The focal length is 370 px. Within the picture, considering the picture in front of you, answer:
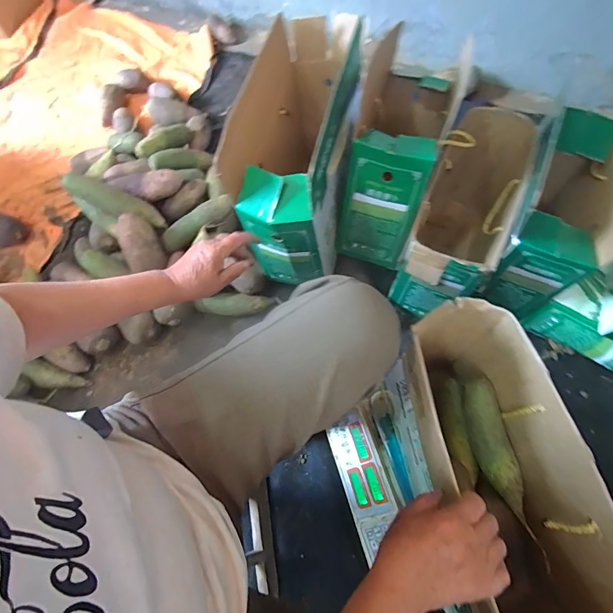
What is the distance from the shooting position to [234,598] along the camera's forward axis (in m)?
0.318

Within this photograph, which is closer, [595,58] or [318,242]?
[318,242]

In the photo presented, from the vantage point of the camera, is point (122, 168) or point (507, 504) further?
point (122, 168)

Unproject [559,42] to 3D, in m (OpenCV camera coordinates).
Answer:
(0.643, -0.673, 0.933)

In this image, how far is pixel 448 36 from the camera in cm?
104.1

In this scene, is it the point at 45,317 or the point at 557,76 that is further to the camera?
the point at 557,76

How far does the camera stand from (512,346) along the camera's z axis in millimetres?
468

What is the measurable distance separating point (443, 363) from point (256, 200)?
43.3 centimetres

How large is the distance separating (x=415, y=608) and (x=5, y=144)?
1.424 m

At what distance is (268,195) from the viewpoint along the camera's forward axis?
0.568m

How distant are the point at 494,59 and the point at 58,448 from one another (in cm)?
128.0

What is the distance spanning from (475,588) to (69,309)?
47.4cm

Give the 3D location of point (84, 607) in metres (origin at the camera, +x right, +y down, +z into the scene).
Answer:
(-0.123, 0.166, 0.202)

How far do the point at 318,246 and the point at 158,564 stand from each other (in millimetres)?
494

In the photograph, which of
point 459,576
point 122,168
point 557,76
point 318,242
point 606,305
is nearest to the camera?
point 459,576

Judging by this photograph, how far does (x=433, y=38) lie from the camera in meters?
1.060

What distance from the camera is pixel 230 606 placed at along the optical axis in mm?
313

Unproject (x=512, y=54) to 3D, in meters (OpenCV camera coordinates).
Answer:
(0.552, -0.676, 0.984)

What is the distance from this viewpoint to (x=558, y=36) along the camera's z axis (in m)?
0.926

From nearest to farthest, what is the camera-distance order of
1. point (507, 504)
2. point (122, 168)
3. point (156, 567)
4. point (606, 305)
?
point (156, 567), point (507, 504), point (606, 305), point (122, 168)

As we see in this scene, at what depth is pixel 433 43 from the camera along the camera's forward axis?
1.070m

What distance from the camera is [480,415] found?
0.508 meters

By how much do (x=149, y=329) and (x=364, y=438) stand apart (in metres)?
0.495
